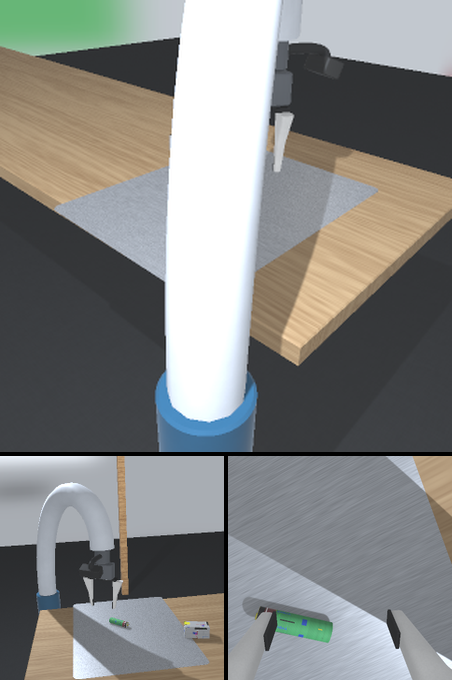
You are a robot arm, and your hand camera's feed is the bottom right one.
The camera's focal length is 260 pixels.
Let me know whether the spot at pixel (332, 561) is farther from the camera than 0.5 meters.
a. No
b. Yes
a
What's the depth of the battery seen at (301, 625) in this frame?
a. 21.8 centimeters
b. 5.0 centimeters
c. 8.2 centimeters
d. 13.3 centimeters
a
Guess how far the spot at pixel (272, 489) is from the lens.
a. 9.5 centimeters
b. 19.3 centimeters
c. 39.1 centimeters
b
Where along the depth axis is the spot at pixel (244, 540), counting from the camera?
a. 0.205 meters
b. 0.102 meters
a
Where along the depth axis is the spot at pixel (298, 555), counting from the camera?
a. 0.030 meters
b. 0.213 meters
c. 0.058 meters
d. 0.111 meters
b
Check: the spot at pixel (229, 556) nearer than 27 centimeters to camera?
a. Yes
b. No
a
